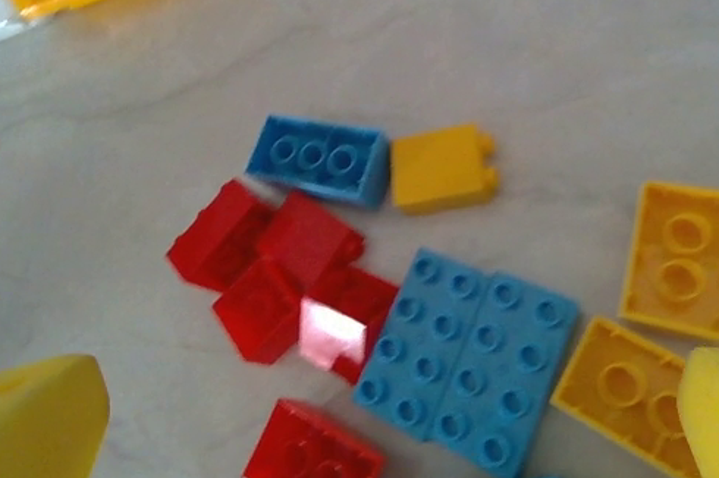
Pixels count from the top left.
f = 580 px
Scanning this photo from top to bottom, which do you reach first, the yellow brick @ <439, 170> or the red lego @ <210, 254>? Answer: the yellow brick
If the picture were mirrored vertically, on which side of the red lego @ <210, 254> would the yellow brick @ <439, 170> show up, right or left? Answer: right
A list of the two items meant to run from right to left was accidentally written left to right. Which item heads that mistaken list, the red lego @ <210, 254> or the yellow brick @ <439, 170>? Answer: the red lego
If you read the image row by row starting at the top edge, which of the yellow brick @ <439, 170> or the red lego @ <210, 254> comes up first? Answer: the yellow brick
